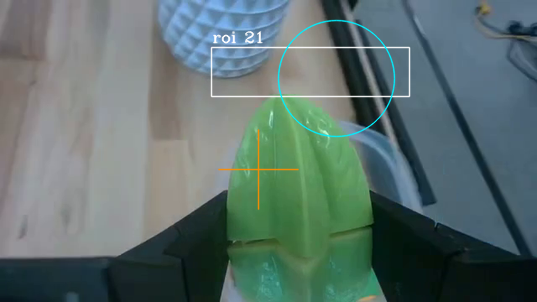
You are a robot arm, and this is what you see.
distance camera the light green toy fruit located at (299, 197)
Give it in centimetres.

About 8.3 centimeters.

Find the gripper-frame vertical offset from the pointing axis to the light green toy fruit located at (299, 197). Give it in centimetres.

Should be 1.4 centimeters up.

